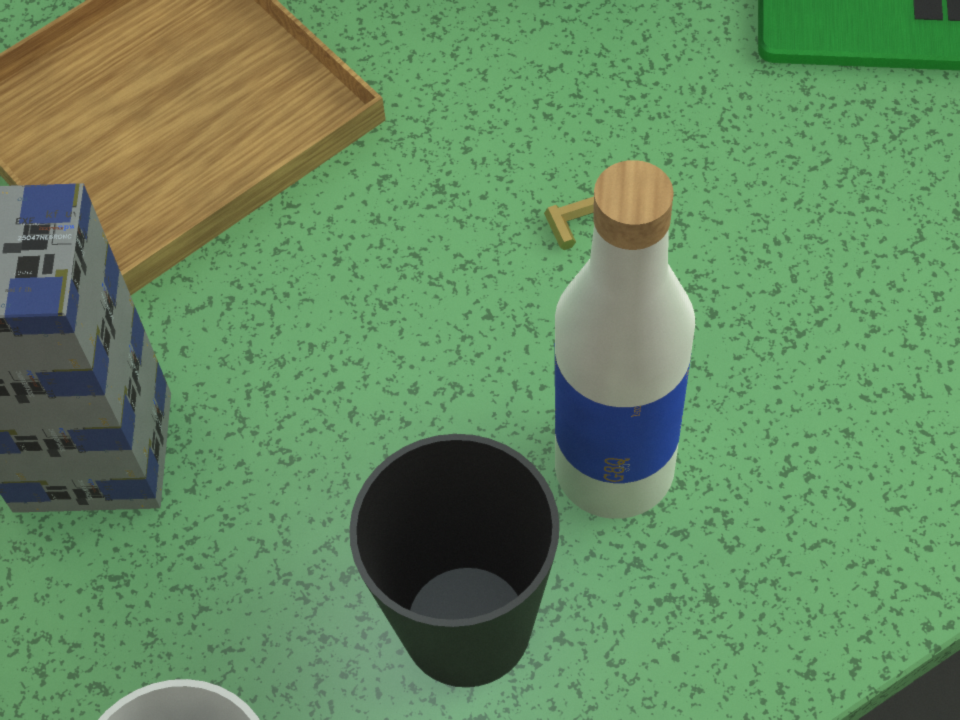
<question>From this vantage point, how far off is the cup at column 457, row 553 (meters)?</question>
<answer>0.782 meters</answer>
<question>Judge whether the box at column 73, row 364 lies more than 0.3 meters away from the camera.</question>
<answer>Yep</answer>
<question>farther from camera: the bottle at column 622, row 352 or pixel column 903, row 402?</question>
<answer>Pixel column 903, row 402</answer>
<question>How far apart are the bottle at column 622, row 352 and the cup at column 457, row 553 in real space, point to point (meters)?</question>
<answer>0.157 meters</answer>
